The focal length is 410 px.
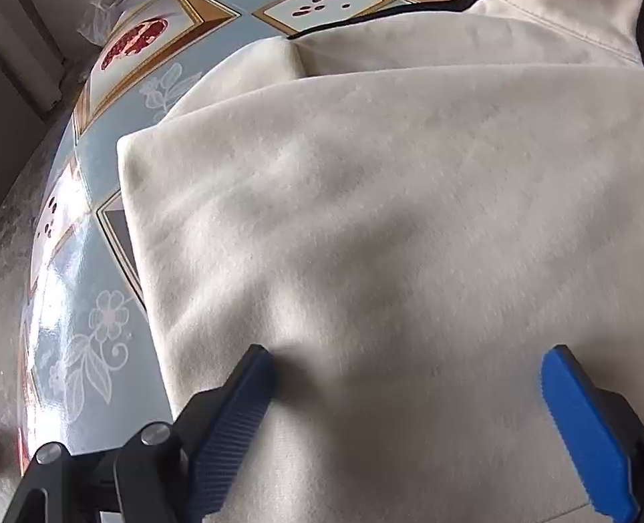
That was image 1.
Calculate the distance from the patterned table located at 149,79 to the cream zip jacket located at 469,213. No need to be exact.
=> Roughly 20 centimetres in a straight line.
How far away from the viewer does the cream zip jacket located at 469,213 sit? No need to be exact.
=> 13 centimetres from the camera.
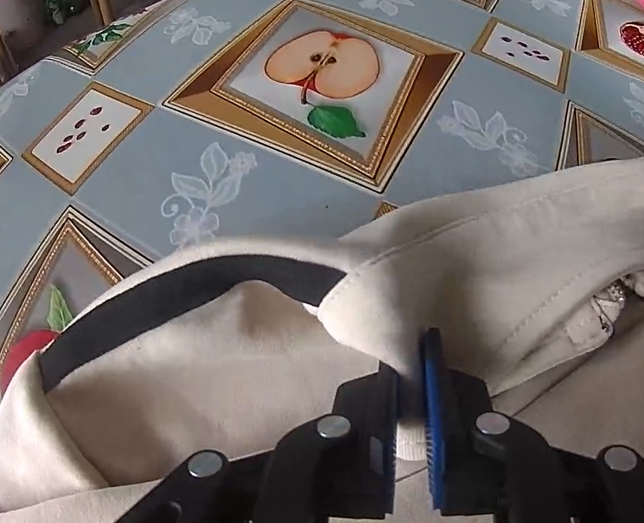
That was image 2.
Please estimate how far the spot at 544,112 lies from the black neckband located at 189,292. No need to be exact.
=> It comes to 21 centimetres.
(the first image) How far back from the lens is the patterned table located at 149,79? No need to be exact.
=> About 22 centimetres.
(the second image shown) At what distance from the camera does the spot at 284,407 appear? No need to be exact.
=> It's 13 centimetres away.
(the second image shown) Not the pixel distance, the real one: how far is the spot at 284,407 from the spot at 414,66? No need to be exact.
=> Straight line: 20 centimetres.
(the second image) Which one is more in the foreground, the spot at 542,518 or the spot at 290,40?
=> Going with the spot at 542,518.
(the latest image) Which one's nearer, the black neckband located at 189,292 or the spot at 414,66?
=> Should be the black neckband located at 189,292.
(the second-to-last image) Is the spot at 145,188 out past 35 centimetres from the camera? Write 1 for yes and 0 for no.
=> 0
